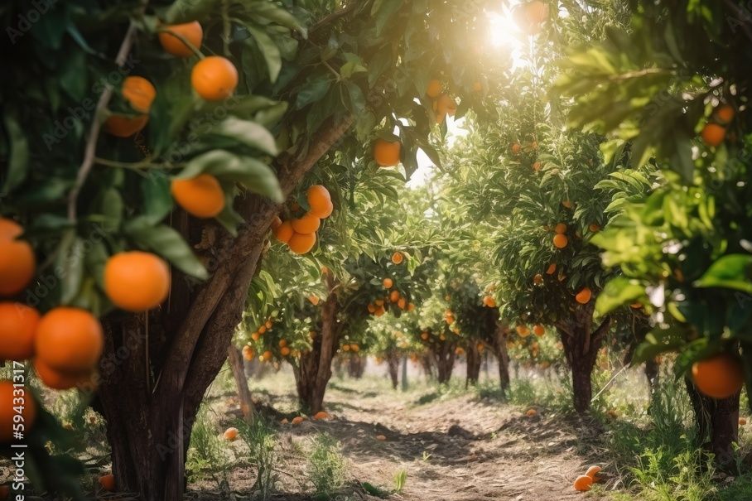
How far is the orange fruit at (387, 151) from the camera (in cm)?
252.7
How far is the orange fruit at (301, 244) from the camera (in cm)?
278.9
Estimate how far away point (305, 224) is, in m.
2.71
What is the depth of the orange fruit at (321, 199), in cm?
262.3
